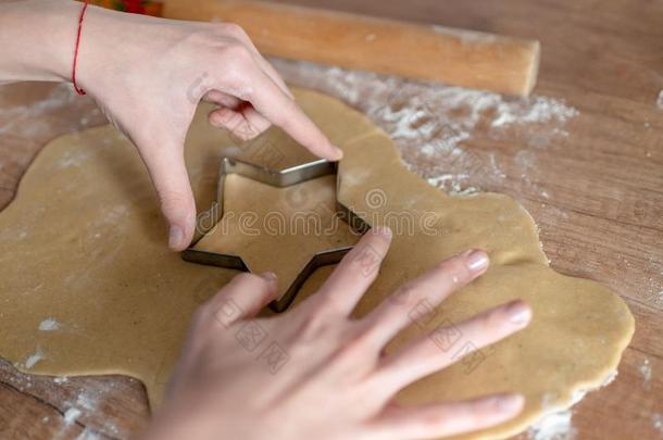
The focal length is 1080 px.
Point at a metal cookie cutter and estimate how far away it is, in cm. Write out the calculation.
Location: (275, 181)
Edges: (197, 227), (366, 223)
Apparent span = √((366 - 197)² + (227 - 223)²) = 169 px
Actual span ≈ 9.8 cm
Depth = focal length · actual span / apparent span = 1080 · 9.8 / 169 = 62.6 cm
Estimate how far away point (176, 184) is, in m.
0.575
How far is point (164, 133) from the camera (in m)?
0.570
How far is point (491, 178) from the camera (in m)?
0.643
